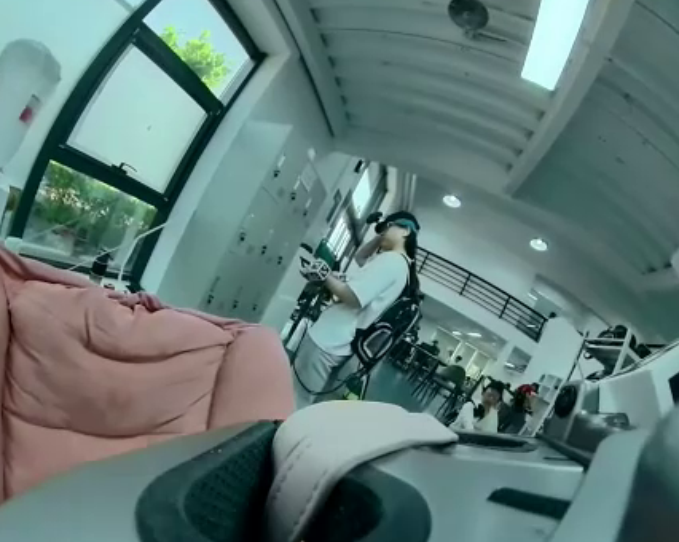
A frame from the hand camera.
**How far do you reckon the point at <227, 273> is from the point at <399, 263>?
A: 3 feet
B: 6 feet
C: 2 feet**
A

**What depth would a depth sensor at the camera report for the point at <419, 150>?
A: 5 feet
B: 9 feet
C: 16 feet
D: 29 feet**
B

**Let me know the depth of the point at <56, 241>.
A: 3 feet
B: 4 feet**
A

